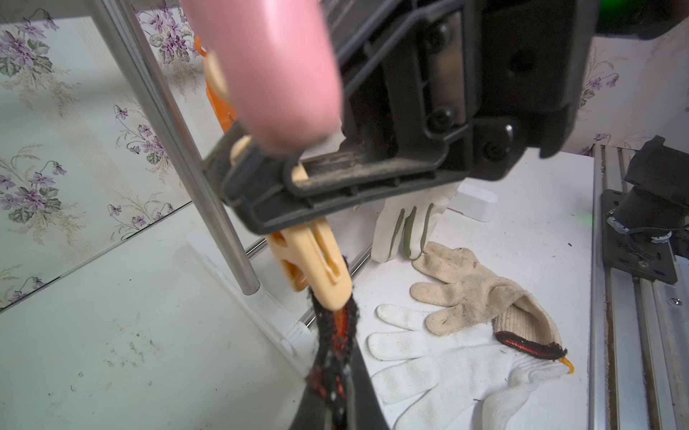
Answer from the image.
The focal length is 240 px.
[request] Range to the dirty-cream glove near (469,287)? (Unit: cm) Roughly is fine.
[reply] Depth: 33 cm.
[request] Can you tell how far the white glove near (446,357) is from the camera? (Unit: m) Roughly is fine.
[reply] 0.28 m, roughly.
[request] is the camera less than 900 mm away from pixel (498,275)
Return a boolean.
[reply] True
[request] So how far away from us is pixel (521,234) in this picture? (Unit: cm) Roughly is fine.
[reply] About 41 cm from the camera.
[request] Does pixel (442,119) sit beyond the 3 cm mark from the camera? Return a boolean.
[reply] True
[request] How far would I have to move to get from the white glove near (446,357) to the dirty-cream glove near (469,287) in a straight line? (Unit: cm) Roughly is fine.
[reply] Close to 10 cm.
